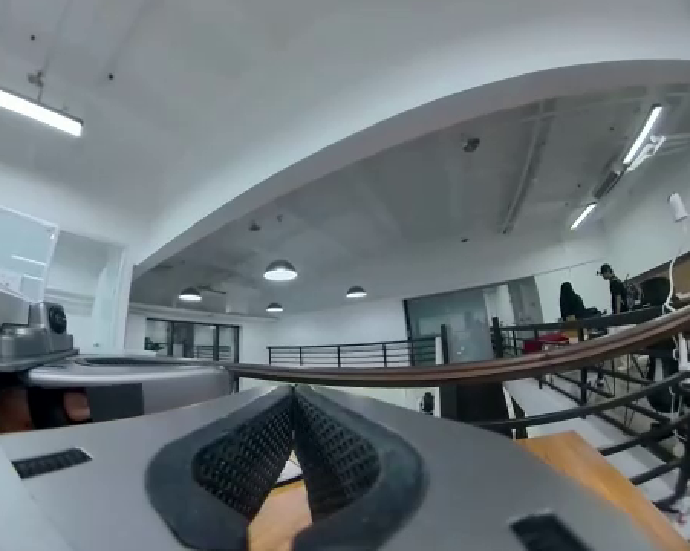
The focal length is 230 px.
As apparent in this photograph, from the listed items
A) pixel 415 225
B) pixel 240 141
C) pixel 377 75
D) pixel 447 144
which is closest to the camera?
pixel 377 75

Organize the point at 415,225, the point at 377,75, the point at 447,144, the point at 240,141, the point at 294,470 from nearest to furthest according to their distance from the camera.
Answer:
the point at 294,470, the point at 377,75, the point at 240,141, the point at 447,144, the point at 415,225

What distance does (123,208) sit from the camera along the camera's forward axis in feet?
9.067

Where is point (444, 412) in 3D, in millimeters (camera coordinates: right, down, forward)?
(416, 540, 864)

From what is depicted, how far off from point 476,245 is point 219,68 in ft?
24.739

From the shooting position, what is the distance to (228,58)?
1979 mm

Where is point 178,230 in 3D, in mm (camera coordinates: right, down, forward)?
(-1972, -550, 2310)

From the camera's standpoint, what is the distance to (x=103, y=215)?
246.0cm

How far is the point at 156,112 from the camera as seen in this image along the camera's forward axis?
2264 mm

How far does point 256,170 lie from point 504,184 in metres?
5.202

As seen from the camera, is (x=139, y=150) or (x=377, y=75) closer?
(x=377, y=75)

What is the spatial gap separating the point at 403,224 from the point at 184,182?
4967 mm

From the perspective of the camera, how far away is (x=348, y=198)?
466.3 centimetres

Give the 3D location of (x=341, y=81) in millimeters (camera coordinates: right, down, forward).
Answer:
(49, -1615, 1643)

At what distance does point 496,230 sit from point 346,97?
22.031ft

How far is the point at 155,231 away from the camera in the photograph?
9.030ft

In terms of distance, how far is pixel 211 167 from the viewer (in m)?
2.294

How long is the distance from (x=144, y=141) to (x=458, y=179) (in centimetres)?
581.4

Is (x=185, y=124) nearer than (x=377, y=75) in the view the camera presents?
No

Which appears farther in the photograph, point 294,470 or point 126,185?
point 126,185

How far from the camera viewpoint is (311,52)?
1.966 metres

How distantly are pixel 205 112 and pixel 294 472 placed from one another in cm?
404.1

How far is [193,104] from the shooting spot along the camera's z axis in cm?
239.8
